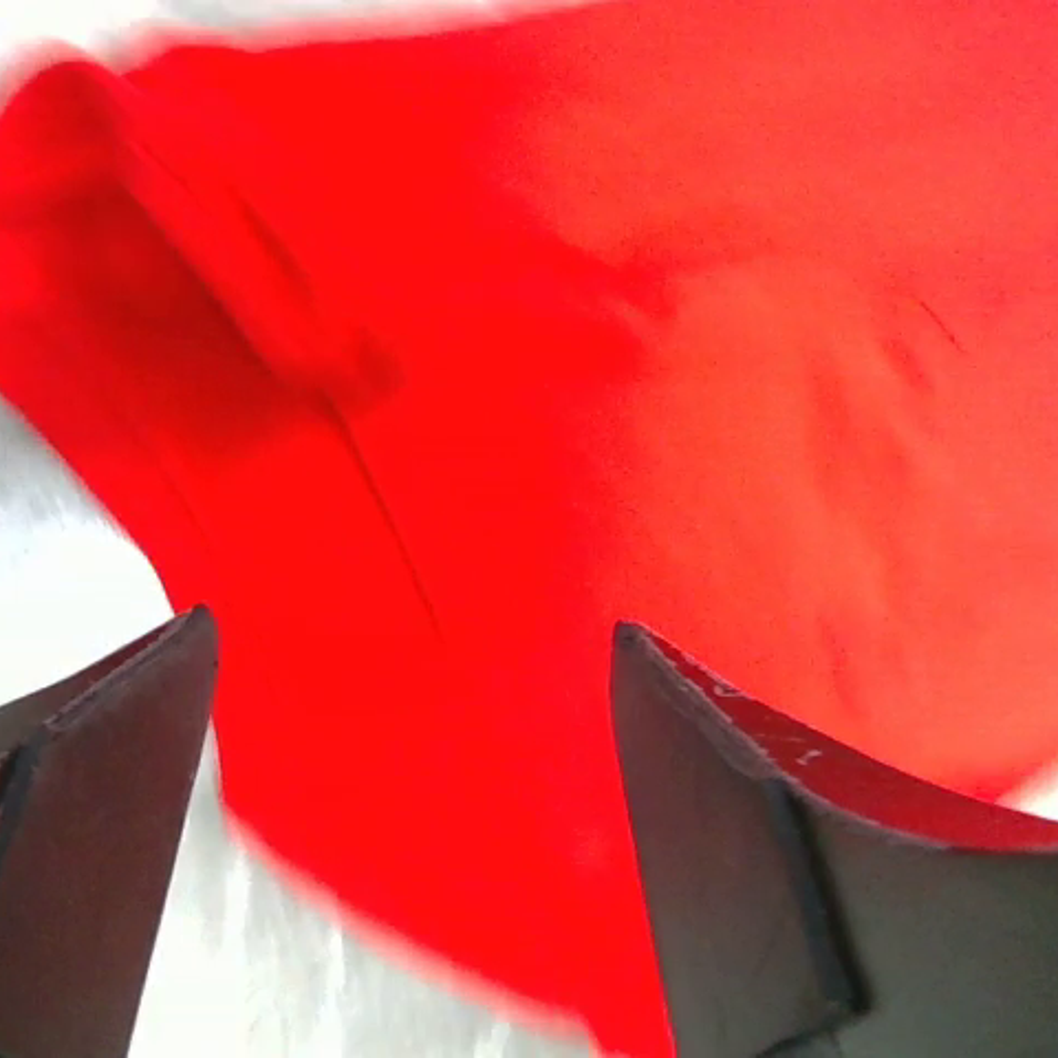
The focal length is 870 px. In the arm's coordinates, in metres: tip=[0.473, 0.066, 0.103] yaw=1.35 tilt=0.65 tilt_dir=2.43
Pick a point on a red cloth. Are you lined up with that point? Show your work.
Red cloth: at (708, 320)
Spot straight below the gripper: (306, 496)
Offset right in the picture ≈ 0.122 m
Offset up in the picture ≈ 0.045 m
Picture right, in the arm's axes = (cos(yaw), sin(yaw)) = (cos(1.35), sin(1.35)) = (0.219, 0.976)
Picture up, in the arm's axes = (-sin(yaw), cos(yaw)) = (-0.976, 0.219)
Move = offset right × picture right + offset up × picture up = 0.122 × (0.219, 0.976) + 0.045 × (-0.976, 0.219) = (-0.017, 0.129) m
Target = tip + move = (0.473, 0.066) + (-0.017, 0.129) = (0.456, 0.195) m
Distance to move = √((-0.017)² + 0.129²) = 0.130 m
Lined up (within 0.02 m)? 0.130 ≥ 0.02, so no
